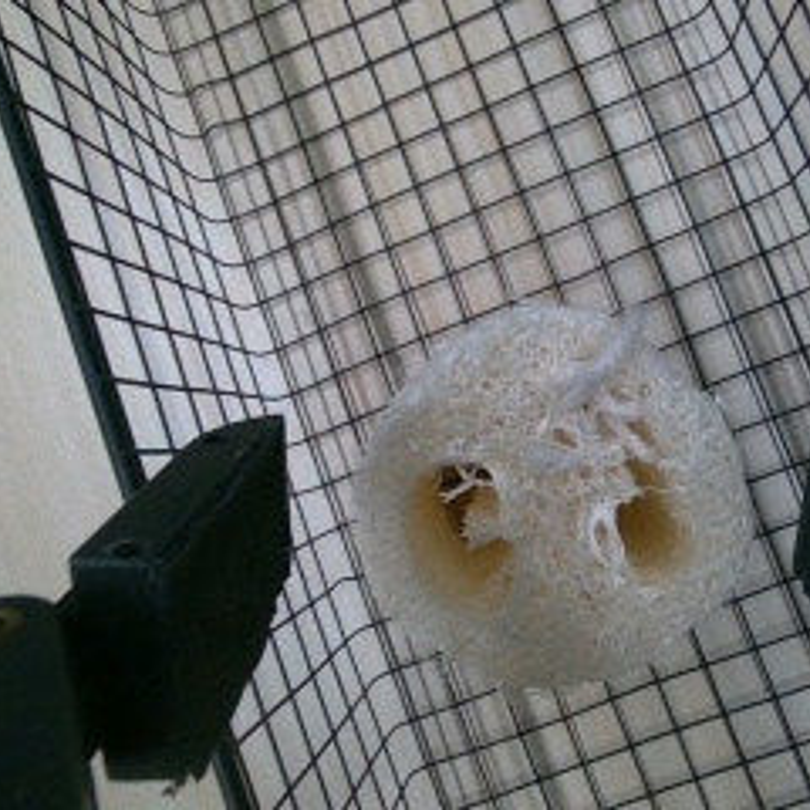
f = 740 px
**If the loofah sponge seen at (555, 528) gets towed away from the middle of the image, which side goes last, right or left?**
left

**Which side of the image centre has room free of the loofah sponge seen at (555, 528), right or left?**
left

